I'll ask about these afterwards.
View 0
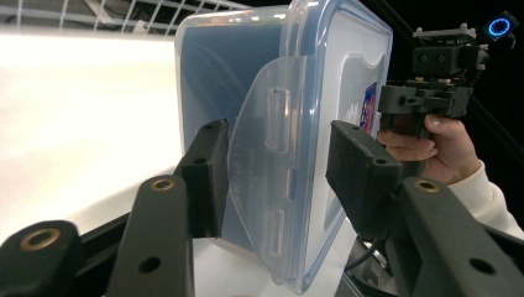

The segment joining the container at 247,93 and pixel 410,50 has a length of 47.1 in.
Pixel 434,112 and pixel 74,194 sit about 16.0 in from each other.
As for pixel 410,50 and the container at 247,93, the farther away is pixel 410,50.
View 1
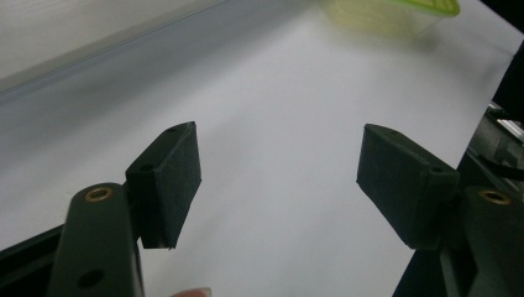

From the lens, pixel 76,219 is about 2.4 in away.
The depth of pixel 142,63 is 8.1 in.
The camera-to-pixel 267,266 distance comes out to 6.7 in.
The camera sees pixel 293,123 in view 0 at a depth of 4.6 in.
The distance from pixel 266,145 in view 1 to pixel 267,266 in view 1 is 3.4 in.
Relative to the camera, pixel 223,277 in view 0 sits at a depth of 15.0 in.
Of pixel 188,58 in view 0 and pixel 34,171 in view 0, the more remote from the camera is pixel 34,171 in view 0.
